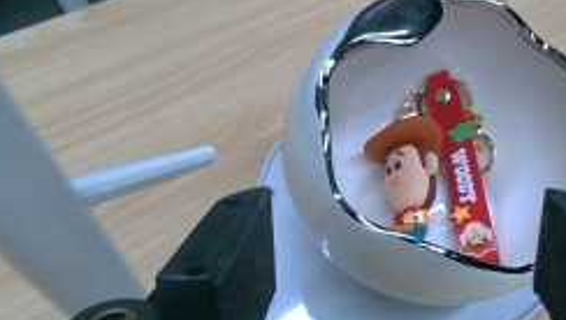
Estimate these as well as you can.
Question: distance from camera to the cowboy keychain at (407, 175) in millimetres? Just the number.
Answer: 234

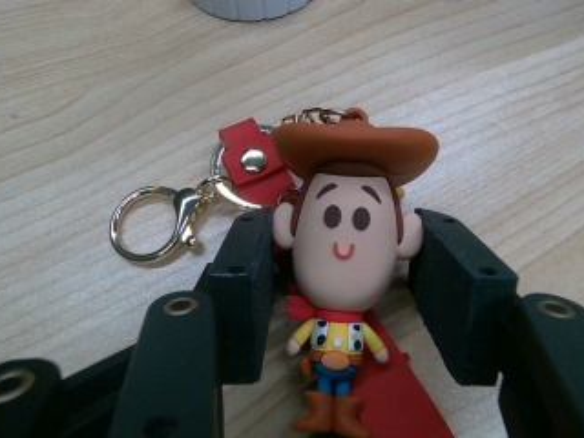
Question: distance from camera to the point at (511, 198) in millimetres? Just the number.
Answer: 119

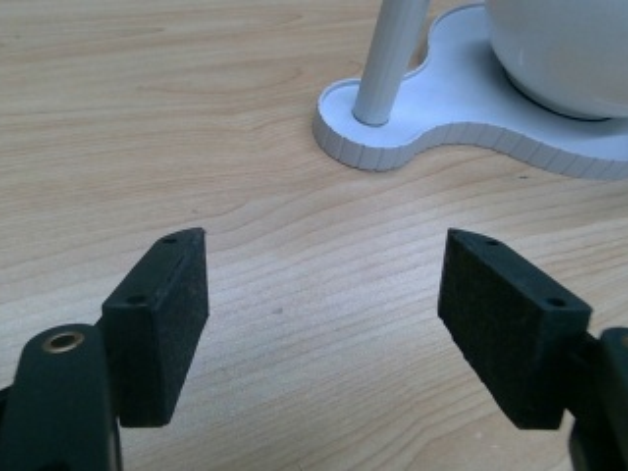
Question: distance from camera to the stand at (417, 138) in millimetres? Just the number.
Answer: 223

